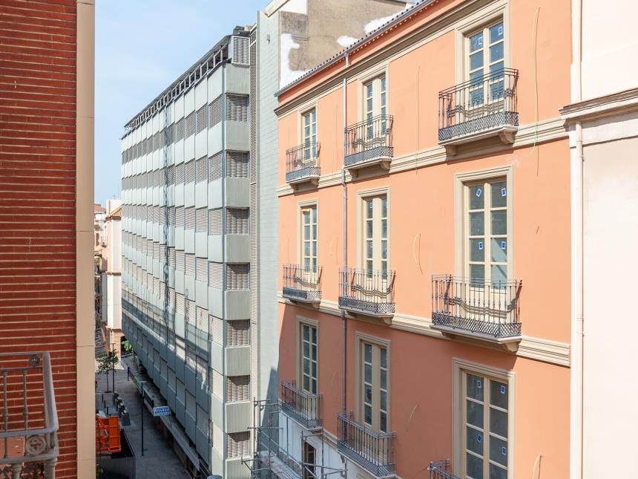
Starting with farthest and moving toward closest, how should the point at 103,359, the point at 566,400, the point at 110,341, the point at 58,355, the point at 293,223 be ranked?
1. the point at 110,341
2. the point at 103,359
3. the point at 293,223
4. the point at 566,400
5. the point at 58,355

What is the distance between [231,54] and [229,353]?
11.4 metres

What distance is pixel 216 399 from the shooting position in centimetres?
2525

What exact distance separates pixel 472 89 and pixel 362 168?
415 centimetres

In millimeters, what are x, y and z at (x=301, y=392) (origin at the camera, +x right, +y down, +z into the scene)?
(-524, 4466, 18708)

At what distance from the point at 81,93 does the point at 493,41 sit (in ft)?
25.2

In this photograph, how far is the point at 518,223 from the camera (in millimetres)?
10766

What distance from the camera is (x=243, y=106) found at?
2488cm

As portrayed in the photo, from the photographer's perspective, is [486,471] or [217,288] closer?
[486,471]

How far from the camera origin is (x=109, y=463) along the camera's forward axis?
76.4ft

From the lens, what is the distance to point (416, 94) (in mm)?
13642

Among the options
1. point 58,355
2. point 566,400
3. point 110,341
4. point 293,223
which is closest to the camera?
point 58,355

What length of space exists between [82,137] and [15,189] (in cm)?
89

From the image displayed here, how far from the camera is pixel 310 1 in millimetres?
22466

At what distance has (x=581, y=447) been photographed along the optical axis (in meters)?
9.53

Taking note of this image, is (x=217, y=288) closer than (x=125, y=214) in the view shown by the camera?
Yes

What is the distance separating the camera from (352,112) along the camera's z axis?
53.6ft

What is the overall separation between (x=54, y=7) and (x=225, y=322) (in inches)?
726

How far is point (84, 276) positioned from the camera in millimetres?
6675

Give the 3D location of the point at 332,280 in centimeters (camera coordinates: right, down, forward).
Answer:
(35, 111, 1742)

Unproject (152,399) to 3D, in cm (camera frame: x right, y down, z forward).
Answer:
(-997, 954, 3779)

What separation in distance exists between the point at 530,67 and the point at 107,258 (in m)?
51.7

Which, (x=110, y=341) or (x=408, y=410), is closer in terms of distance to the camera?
(x=408, y=410)
